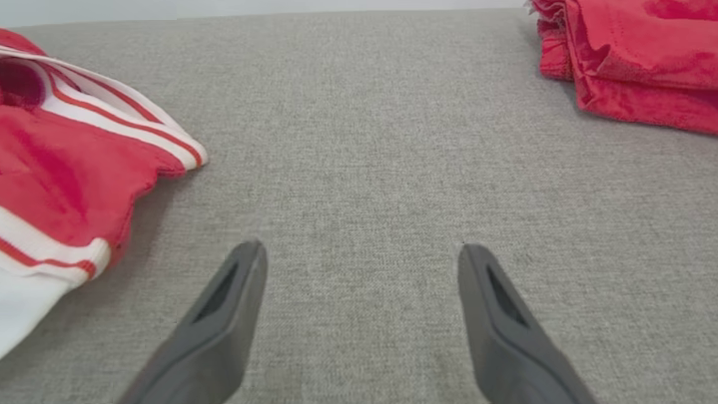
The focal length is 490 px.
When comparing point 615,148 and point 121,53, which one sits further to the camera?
point 121,53

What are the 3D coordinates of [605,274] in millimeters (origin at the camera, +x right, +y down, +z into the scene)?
(87, 26, 169)

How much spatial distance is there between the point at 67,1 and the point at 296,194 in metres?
0.532

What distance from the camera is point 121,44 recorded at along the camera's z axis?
33.5 cm

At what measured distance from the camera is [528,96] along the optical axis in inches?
10.22

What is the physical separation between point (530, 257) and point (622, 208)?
2.00 inches

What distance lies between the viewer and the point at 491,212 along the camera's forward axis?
191 mm

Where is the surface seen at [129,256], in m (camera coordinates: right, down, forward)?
(-0.082, 0.020, 0.174)

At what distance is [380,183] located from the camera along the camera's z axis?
20.3cm

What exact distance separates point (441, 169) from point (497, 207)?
0.031 meters

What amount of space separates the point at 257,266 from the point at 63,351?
9.3 centimetres

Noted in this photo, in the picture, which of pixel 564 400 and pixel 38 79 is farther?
pixel 38 79

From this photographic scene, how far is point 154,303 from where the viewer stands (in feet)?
0.527

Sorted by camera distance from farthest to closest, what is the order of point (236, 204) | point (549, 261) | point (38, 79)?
point (38, 79), point (236, 204), point (549, 261)

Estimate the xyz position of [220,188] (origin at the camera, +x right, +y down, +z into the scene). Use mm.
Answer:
(-57, -6, 201)

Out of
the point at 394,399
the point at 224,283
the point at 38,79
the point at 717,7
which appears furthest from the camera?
the point at 717,7

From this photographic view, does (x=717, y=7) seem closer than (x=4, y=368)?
No

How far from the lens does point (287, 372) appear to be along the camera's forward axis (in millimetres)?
143

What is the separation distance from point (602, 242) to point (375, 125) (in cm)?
11.4

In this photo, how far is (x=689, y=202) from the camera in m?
0.196

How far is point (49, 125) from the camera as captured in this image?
7.66 inches

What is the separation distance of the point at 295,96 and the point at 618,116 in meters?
0.162

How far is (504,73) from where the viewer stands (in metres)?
0.282
